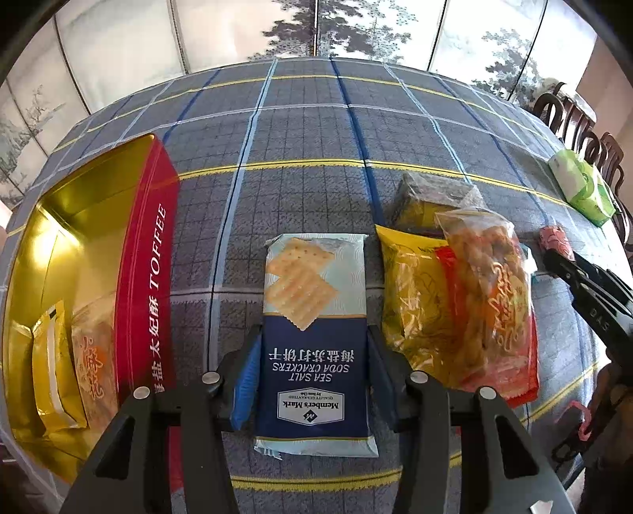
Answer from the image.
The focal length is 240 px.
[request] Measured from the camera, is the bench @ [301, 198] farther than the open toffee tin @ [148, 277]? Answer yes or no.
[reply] Yes.
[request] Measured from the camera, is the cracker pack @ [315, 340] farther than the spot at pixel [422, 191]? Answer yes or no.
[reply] No.
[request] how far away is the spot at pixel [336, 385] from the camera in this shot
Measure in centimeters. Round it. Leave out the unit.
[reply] 10
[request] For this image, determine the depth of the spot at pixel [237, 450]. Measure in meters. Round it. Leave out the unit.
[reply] 0.10
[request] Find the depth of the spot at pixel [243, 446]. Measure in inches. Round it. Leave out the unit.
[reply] 4
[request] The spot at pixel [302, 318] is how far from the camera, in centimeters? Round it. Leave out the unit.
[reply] 11
